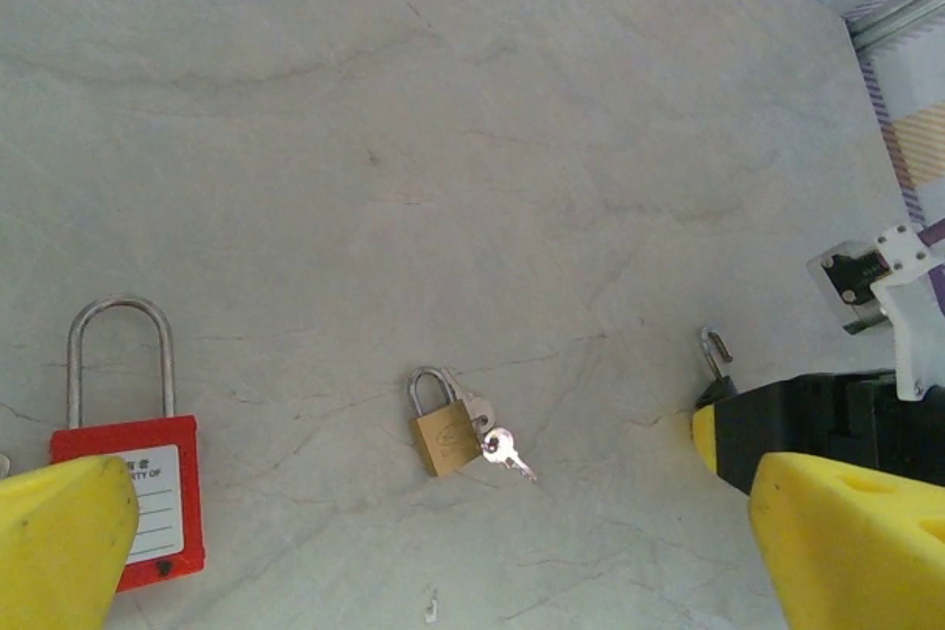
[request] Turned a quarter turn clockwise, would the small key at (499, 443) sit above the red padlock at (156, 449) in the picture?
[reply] No.
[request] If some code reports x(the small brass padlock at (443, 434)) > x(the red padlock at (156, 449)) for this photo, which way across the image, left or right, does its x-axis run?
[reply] Right.
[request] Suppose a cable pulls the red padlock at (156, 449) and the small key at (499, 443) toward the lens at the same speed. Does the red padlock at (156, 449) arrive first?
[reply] Yes.
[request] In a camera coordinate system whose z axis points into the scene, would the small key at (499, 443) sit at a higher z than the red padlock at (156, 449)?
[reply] Yes.
